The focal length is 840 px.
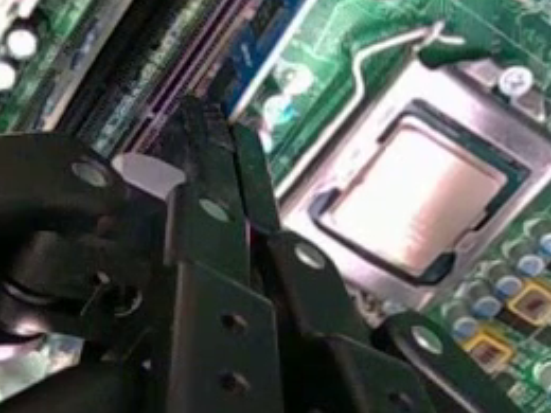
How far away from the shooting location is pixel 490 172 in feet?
0.66

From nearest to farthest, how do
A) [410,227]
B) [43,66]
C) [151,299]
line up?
[151,299] → [43,66] → [410,227]

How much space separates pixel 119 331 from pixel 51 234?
0.053 feet

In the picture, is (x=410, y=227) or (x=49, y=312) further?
(x=410, y=227)

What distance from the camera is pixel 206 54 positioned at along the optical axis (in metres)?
0.18

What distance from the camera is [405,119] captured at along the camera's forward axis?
7.53 inches

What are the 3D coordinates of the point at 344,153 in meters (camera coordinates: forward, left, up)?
(0.194, -0.015, 0.012)

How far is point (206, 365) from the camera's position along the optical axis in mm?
87

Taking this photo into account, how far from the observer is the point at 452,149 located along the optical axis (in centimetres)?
19.6

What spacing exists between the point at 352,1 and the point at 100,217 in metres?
0.09

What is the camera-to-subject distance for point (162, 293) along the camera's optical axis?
10.2 cm

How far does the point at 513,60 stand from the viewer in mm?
192

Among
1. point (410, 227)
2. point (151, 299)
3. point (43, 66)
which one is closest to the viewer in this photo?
point (151, 299)

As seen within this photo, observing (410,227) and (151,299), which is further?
(410,227)

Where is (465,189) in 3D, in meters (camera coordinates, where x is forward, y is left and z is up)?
(0.201, -0.043, 0.004)

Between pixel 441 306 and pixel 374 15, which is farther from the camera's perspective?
pixel 441 306

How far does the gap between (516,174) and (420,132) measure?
0.03 m

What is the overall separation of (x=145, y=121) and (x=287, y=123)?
0.106 feet

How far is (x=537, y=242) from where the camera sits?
21.3 cm

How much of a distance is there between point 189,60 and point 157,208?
6.0 cm

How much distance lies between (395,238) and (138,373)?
0.405ft

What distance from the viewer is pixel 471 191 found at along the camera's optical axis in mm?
201

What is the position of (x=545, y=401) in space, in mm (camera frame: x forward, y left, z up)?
(245, -73, -54)
